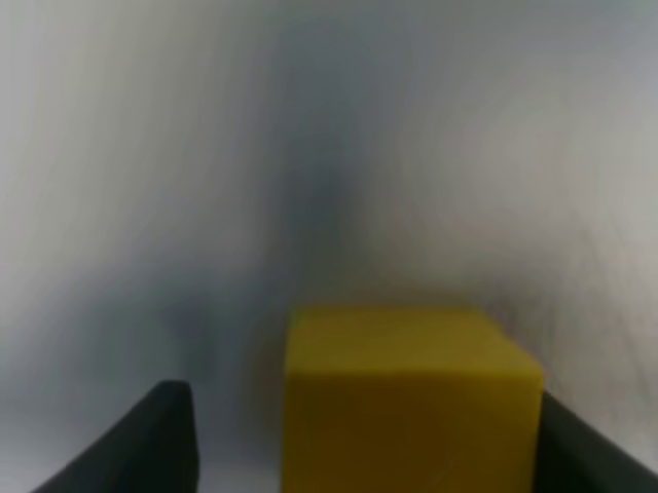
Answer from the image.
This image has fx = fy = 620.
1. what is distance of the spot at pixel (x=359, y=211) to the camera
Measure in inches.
5.2 inches
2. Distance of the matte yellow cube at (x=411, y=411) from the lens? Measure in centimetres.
9.5 centimetres
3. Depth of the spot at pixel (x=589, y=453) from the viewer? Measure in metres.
0.089 metres
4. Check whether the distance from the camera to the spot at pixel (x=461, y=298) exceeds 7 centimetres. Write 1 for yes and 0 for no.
1
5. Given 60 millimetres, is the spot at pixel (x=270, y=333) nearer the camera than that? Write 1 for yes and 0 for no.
0
